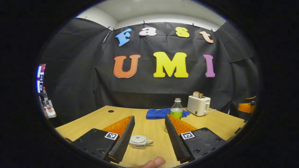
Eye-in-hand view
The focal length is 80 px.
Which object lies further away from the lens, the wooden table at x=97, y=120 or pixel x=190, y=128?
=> wooden table at x=97, y=120
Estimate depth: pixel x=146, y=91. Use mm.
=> 660
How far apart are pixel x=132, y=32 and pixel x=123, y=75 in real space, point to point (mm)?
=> 713
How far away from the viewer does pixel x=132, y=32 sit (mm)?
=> 758
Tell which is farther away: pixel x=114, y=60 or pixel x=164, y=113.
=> pixel x=114, y=60
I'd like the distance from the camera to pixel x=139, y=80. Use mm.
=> 684
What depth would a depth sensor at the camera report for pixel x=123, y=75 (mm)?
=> 705
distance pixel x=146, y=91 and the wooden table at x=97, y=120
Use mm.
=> 479
